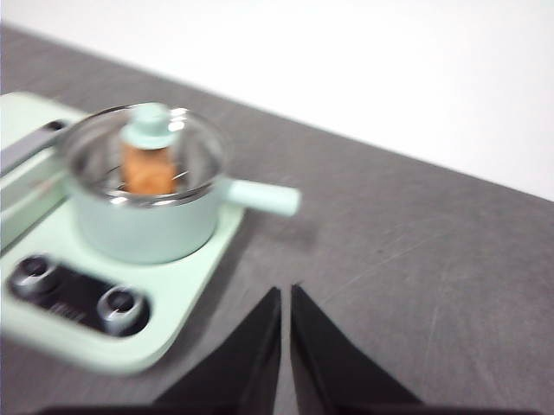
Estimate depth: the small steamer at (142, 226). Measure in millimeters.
358
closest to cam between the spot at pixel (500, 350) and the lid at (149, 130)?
lid at (149, 130)
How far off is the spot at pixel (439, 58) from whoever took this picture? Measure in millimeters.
667
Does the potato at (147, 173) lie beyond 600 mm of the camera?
no
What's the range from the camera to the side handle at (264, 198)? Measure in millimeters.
420
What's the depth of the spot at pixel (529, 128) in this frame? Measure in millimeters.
694
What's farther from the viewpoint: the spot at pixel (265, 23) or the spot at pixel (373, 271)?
spot at pixel (265, 23)
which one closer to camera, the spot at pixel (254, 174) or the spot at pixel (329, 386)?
spot at pixel (329, 386)
